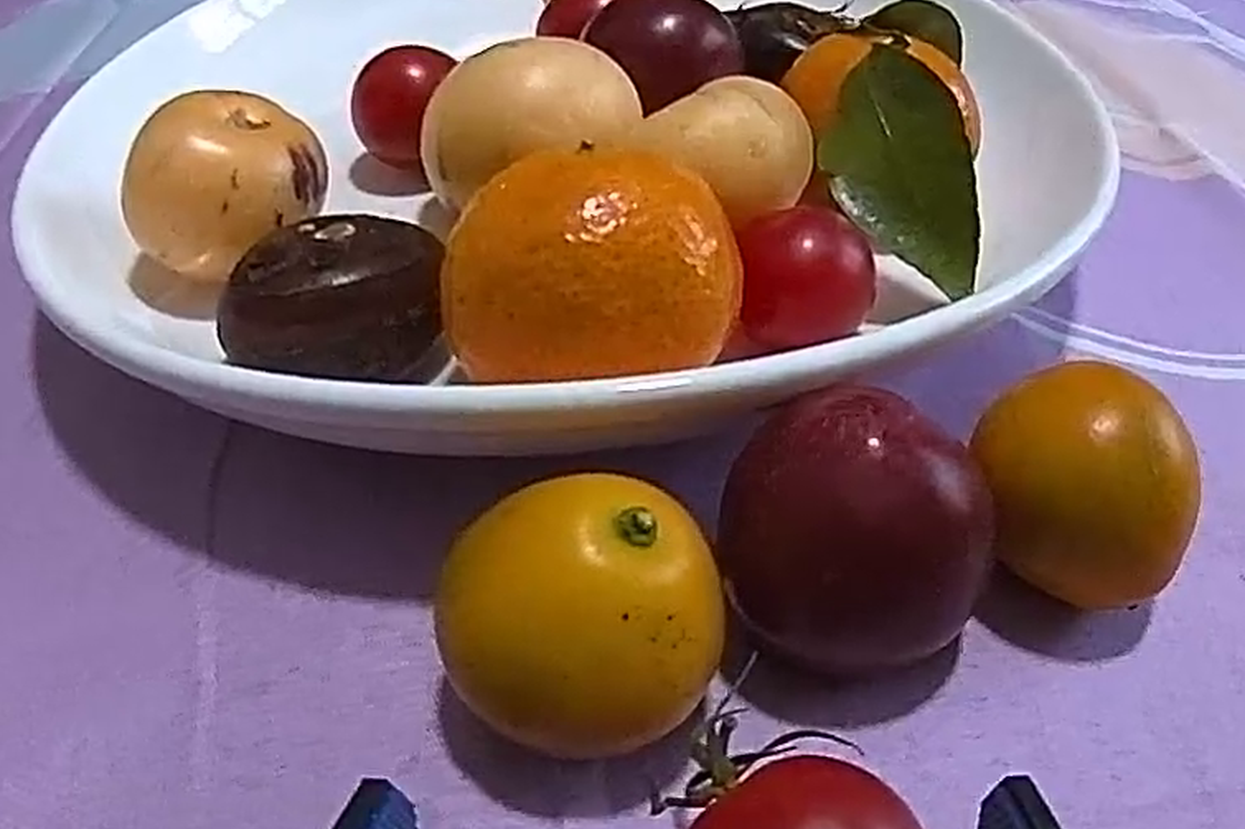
Would moving the yellow-orange fruit near x=577, y=615 rightward in the camera view bring it horizontally closer to the orange fruit near x=1085, y=483?
A: no B: yes
B
Going by the picture, should the orange fruit near x=1085, y=483 be shifted left or right to make it less off-centre?
A: left B: right
A
From the viewpoint of someone looking back toward the camera, is the dark red plum near x=851, y=526 right of the yellow-orange fruit near x=577, y=615?
A: no B: yes
A
Rotate this image 180 degrees: would the orange fruit near x=1085, y=483 then appear higher than the yellow-orange fruit near x=577, y=615?
A: no B: yes
A
